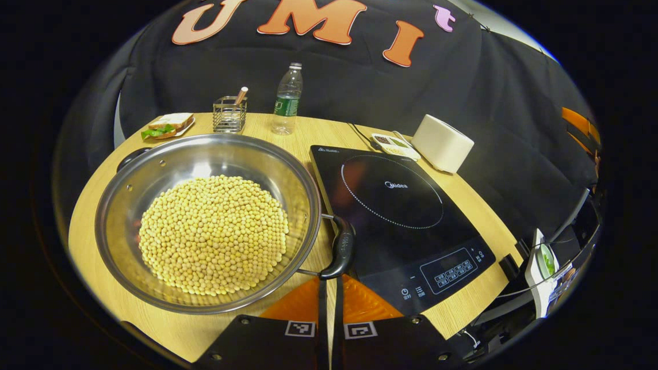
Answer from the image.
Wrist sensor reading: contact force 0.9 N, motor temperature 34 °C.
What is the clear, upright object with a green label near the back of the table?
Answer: A plastic bottle
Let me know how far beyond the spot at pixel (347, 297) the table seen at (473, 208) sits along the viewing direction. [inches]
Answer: About 13.0 in.
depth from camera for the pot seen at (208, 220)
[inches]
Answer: About 7.7 in.
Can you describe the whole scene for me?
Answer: A wide-angle view shows a wooden table against a dark curtain with large letters on it. On the table are a metal pan full of yellowish beans, a black cooktop, a plastic bottle, a small wire holder and a whitish box-shaped item. The orange and black gripper is at the bottom of the view.
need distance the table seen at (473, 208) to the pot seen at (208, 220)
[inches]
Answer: About 24.9 in.
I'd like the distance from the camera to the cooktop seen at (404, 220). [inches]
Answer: About 9.3 in.
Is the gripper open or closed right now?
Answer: It looks closed or nearly closed.
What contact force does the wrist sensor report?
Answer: 0.9 N
